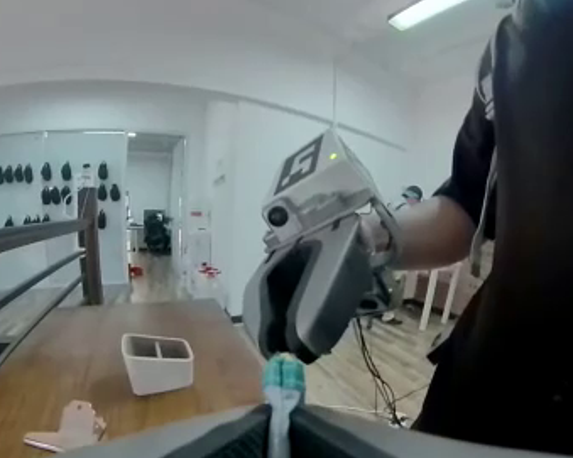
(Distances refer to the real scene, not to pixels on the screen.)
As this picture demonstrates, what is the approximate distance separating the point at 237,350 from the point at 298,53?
2.96 m

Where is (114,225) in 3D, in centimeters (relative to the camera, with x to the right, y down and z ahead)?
(-262.1, -13.7, 345.7)

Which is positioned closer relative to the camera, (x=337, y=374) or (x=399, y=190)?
(x=337, y=374)

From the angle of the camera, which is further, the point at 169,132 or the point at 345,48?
the point at 169,132

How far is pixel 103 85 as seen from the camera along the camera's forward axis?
1.83m

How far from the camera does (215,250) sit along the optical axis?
3048 mm

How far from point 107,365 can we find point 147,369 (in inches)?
6.73

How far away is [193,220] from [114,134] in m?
1.93

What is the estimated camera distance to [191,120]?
152.52 inches

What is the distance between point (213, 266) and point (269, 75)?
7.438 feet

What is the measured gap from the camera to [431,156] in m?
3.17

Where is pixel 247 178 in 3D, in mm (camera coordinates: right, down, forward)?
(-361, -482, 2399)

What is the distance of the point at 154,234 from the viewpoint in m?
6.24

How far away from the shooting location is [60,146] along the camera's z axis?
3020 mm

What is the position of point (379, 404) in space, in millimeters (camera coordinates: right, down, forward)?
(625, 1115, 1350)

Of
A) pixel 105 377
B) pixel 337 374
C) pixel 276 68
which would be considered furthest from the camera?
pixel 276 68

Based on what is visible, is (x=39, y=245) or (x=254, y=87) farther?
(x=39, y=245)

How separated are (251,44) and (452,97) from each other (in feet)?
8.36

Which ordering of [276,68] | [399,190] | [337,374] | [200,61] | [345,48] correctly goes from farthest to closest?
[399,190] > [345,48] > [276,68] > [200,61] > [337,374]

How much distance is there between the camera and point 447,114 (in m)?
3.01

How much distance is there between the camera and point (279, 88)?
8.064 feet

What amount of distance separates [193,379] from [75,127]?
4.34 meters

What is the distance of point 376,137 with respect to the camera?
309.2 centimetres
